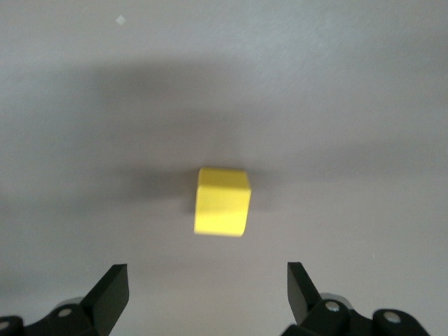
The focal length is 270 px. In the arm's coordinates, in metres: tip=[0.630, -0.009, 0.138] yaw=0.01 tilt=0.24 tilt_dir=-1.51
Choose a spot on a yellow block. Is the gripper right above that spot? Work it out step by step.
Yellow block: pixel (222, 195)
Spot straight below the gripper: (211, 198)
Offset right in the picture ~ 0.011 m
Offset up in the picture ~ 0.003 m
Picture right, in the arm's axes = (cos(yaw), sin(yaw)) = (cos(0.01), sin(0.01)) = (1.000, 0.010)
Picture up, in the arm's axes = (-sin(yaw), cos(yaw)) = (-0.010, 1.000)
Move = offset right * picture right + offset up * picture up = 0.011 * (1.000, 0.010) + 0.003 * (-0.010, 1.000) = (0.011, 0.003) m
Goal = tip + move = (0.630, -0.009) + (0.011, 0.003) = (0.641, -0.006) m
Distance to move = sqrt(0.011**2 + 0.003**2) = 0.011 m
Lined up (within 0.02 m)? 0.011 < 0.02, so yes
